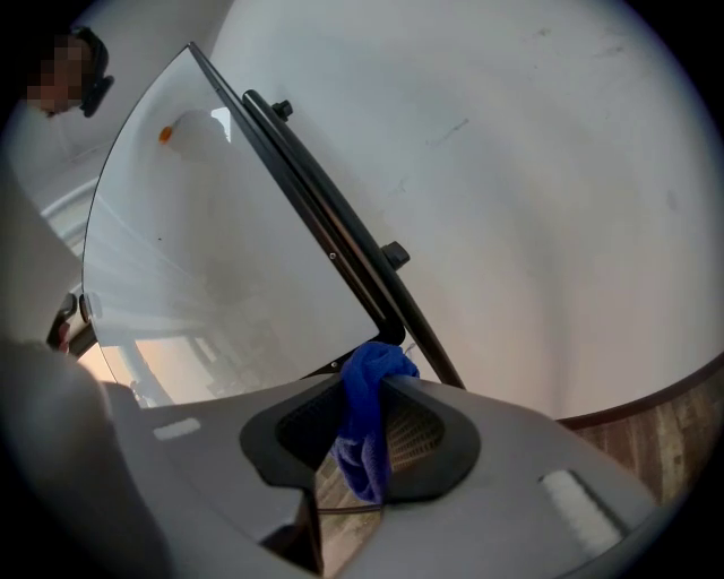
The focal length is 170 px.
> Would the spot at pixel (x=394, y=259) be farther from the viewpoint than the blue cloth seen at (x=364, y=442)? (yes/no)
Yes
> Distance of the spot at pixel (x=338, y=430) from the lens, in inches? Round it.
4 in
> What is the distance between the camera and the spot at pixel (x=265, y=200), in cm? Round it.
14 cm
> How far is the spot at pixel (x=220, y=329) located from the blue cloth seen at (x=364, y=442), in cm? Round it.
20 cm
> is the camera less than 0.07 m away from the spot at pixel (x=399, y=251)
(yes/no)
No
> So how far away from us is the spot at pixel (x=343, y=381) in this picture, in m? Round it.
0.10 m
